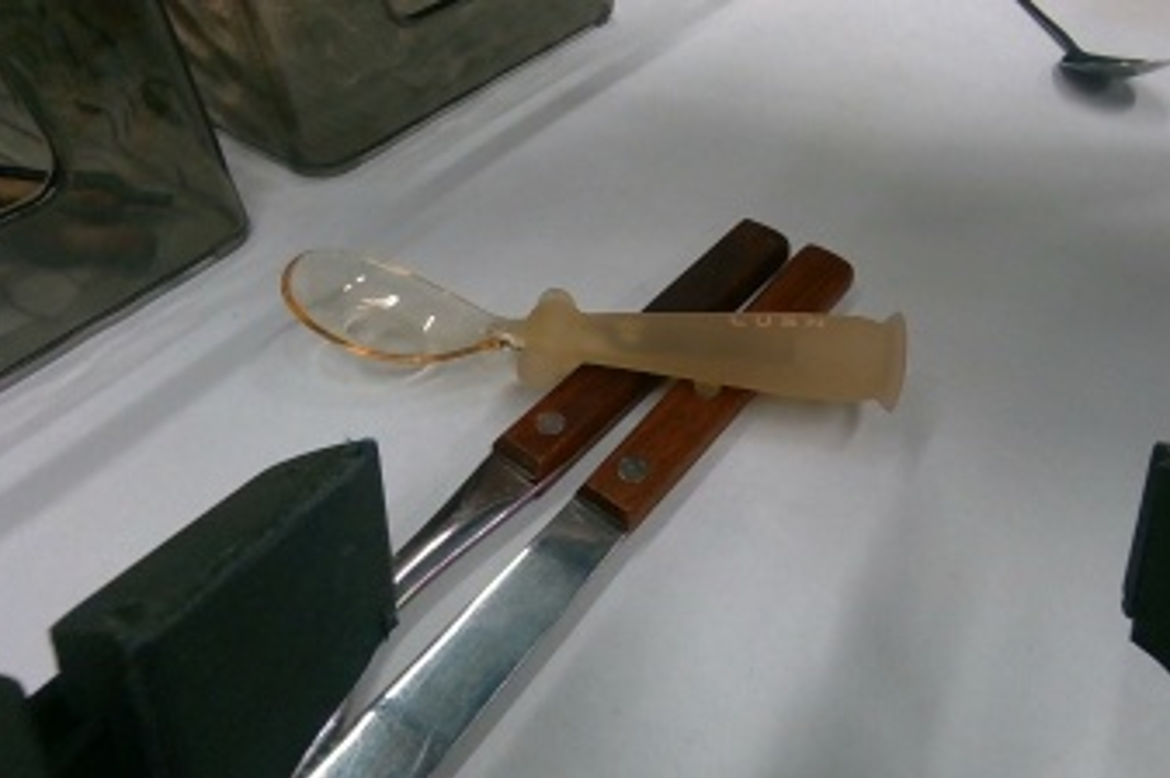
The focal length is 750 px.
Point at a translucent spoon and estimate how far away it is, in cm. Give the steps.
Position in the image: (796, 356)
Endpoints: (287, 300), (901, 370)
Size in the image = sqrt((901 - 287)**2 + (370 - 300)**2) = 618 px
True size ~ 12.7 cm
Depth = focal length * true size / size in the image = 750 * 12.7 / 618 = 15.4 cm
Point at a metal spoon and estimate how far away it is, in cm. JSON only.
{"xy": [1081, 60], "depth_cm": 30.0}
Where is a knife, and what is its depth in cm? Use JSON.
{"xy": [418, 731], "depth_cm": 12.0}
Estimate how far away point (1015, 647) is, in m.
0.14
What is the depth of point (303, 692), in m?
0.07
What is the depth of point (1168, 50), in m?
0.33
